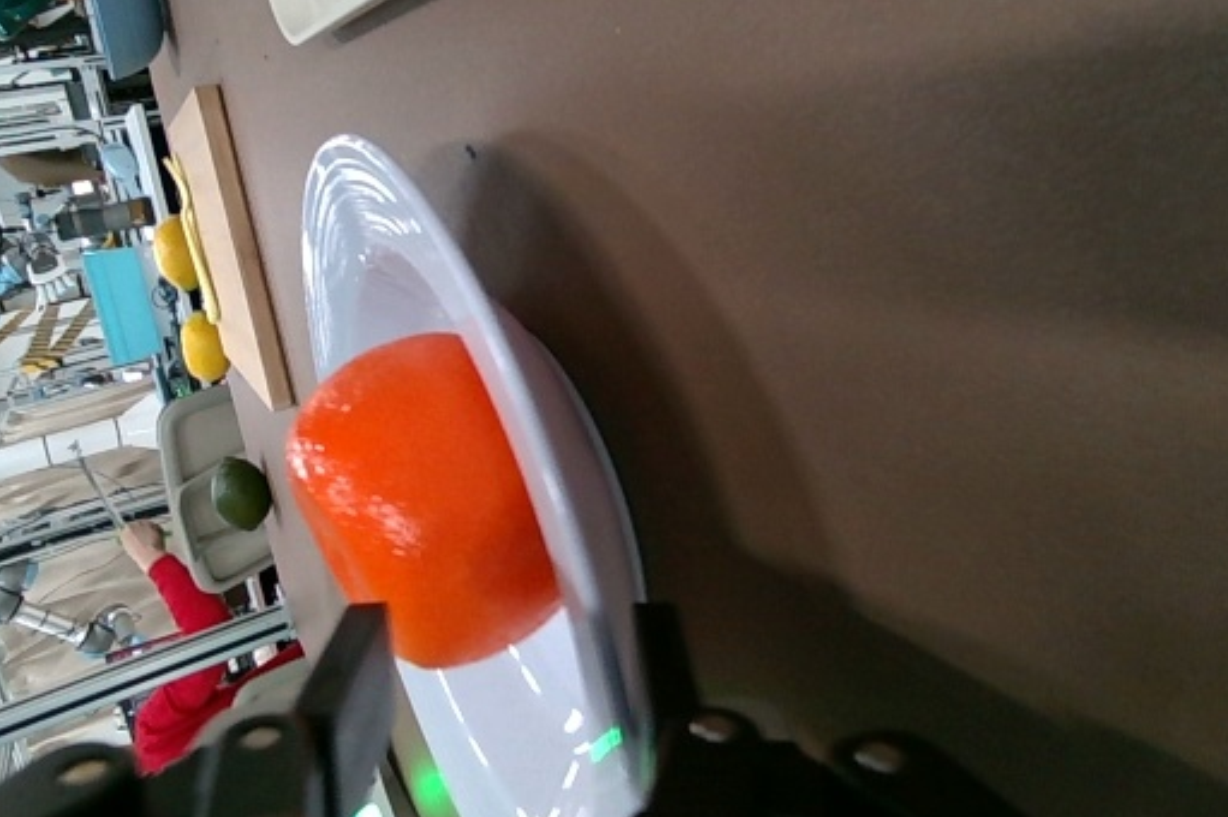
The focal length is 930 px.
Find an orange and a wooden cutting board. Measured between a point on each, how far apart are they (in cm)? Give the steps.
Orange: at (402, 467), depth ≈ 19.1 cm
Wooden cutting board: at (198, 135), depth ≈ 69.8 cm
Difference across the image ≈ 29.5 cm
Depth difference = 69.8 − 19.1 = 50.7 cm
Straight-line distance = √(difference across the image² + depth difference²) = √(29.5² + 50.7²) = 58.7 cm
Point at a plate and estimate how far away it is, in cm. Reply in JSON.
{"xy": [534, 731], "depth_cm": 26.2}
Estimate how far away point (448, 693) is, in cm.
29.8
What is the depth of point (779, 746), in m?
0.119
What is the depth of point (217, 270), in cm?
81.2
